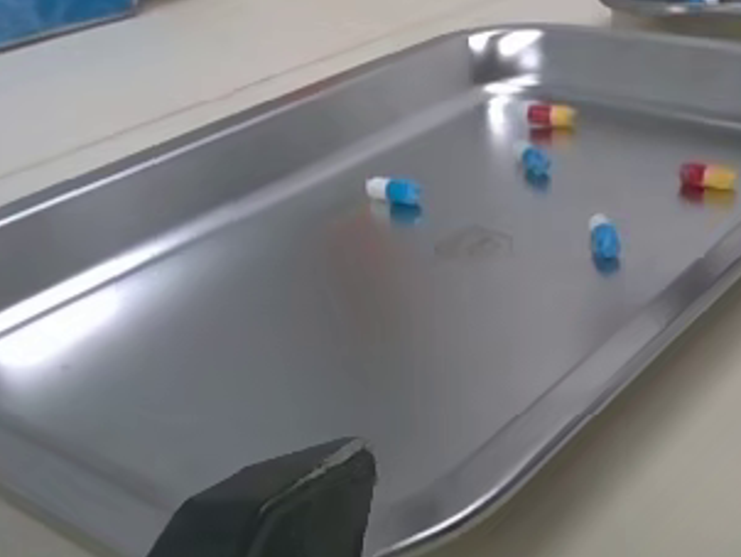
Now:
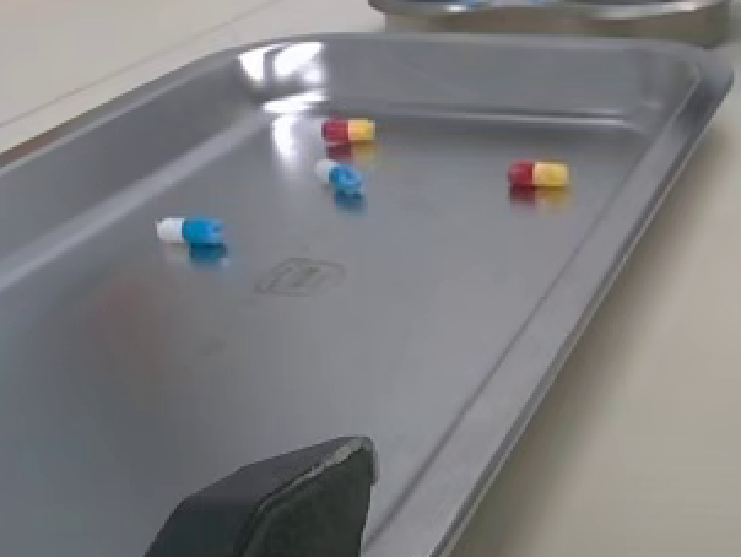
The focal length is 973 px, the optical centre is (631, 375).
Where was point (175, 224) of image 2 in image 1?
[381, 183]
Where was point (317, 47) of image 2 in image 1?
[537, 35]
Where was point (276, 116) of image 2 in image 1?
[492, 95]
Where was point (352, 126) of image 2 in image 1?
[554, 111]
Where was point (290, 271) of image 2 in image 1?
[467, 236]
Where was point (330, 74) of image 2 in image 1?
[545, 61]
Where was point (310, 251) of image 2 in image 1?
[489, 221]
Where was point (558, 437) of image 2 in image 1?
[650, 419]
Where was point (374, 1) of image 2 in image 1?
out of view
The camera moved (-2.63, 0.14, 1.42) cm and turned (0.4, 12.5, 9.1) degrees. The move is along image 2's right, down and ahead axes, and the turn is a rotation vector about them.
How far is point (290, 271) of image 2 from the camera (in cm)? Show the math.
In image 1: (467, 236)
Lens distortion: small
With the camera's turn undone = (467, 236) rotated by (-0.4, -12.5, -9.1) degrees = (216, 281)
Disparity in x = 216 − 290 = -74 px
Pixels from centre = 216 − 631 = -415 px
Depth = (focal length × move right − pixels from centre × move ahead) ÷ disparity = (973 × (-2.63) − (-415) × 1.42) ÷ (-74) = (-2558.99 − (-589.3)) ÷ (-74) = -1969.69 ÷ (-74) = 26.6 cm
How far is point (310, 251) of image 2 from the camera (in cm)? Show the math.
In image 1: (489, 221)
Lens distortion: small
With the camera's turn undone = (489, 221) rotated by (-0.4, -12.5, -9.1) degrees = (238, 262)
Disparity in x = 238 − 310 = -72 px
Pixels from centre = 238 − 631 = -393 px
Depth = (focal length × move right − pixels from centre × move ahead) ÷ disparity = (973 × (-2.63) − (-393) × 1.42) ÷ (-72) = (-2558.99 − (-558.06)) ÷ (-72) = -2000.93 ÷ (-72) = 27.8 cm
